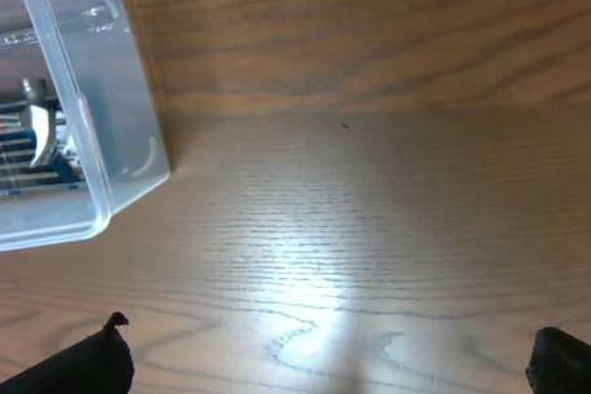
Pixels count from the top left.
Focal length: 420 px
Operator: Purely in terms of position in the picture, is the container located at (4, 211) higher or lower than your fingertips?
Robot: In the picture, the container located at (4, 211) appears higher than the fingertips.
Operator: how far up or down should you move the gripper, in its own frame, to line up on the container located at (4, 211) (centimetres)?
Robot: It's 7.9 centimetres down.
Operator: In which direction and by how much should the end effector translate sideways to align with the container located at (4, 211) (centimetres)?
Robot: That's 27.9 centimetres left.
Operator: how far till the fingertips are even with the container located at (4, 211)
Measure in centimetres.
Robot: Close to 25.0 centimetres.
